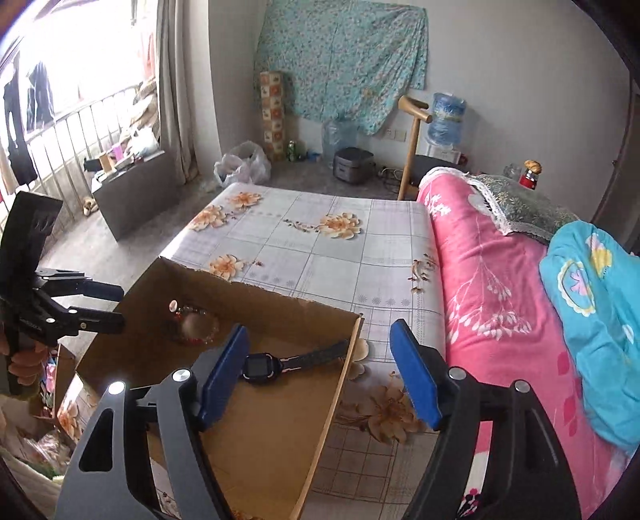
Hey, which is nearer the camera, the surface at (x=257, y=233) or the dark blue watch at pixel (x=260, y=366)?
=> dark blue watch at pixel (x=260, y=366)
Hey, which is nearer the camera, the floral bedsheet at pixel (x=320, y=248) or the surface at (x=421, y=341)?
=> surface at (x=421, y=341)
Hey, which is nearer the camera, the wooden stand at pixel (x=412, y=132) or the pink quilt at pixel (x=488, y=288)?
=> pink quilt
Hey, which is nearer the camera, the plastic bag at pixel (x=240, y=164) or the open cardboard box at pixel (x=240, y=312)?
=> open cardboard box
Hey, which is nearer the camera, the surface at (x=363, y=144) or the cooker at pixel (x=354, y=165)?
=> cooker at pixel (x=354, y=165)
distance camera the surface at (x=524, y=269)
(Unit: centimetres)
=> 41.4
